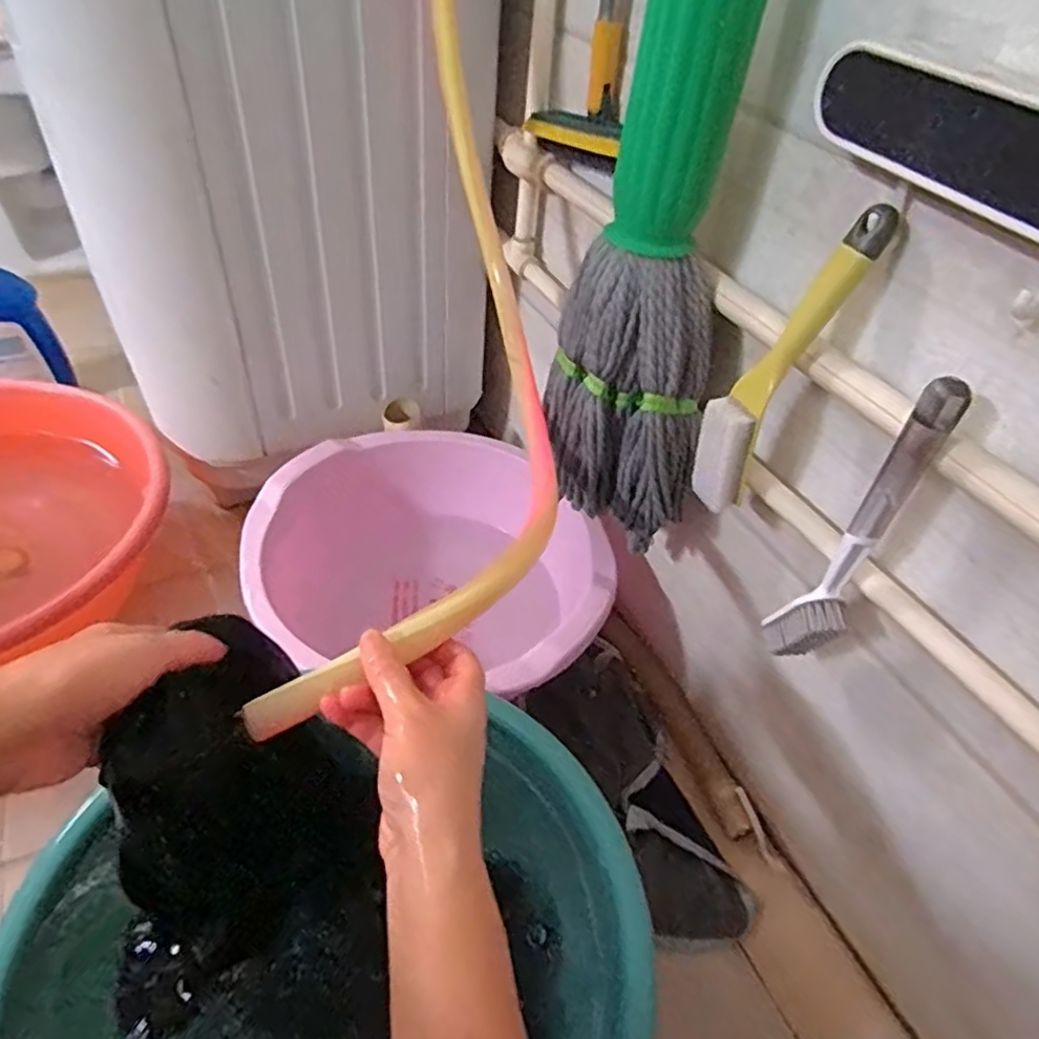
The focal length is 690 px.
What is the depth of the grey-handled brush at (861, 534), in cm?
45.2
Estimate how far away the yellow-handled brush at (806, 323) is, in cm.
48.0
